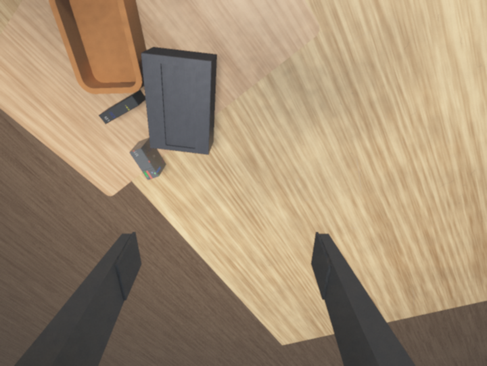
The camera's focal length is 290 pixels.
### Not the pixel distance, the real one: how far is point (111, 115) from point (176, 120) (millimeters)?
96 millimetres

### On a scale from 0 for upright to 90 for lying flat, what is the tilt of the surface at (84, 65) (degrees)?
0°

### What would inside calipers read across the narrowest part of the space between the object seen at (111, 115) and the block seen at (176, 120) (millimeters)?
15 millimetres

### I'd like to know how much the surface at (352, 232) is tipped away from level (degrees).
0°

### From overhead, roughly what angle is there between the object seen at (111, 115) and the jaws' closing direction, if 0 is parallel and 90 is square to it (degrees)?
28°

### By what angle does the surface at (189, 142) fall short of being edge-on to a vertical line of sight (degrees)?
90°

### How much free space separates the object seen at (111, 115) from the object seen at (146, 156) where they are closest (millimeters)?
48 millimetres

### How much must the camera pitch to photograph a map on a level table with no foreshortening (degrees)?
34°

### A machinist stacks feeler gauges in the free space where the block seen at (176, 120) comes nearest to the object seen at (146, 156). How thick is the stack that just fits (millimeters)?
17 millimetres

